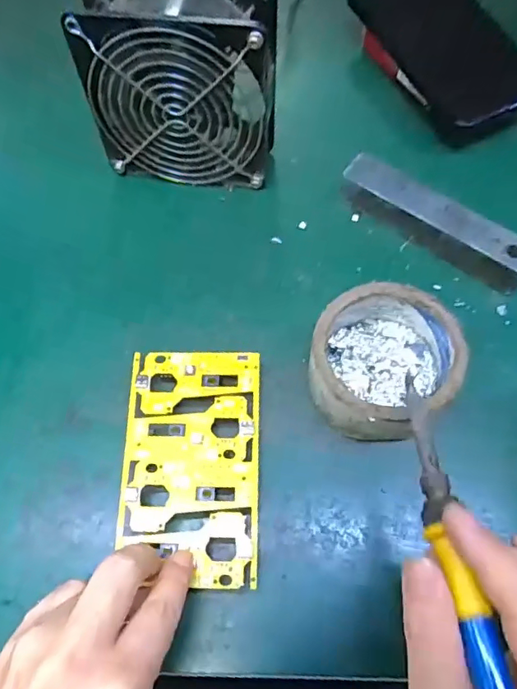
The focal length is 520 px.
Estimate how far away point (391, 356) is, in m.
0.291
